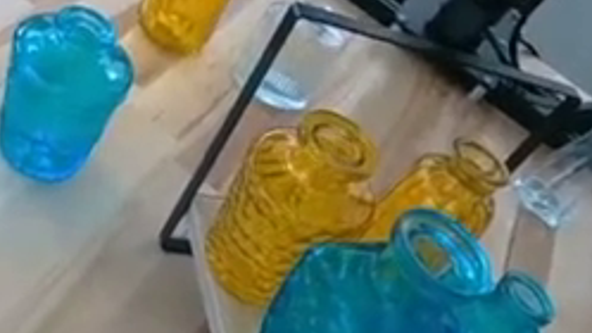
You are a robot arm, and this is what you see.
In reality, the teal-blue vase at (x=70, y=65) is 6.5 centimeters wide.
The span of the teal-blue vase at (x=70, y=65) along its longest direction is 10.4 centimeters.
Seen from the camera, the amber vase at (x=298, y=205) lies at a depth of 37.7 centimeters.
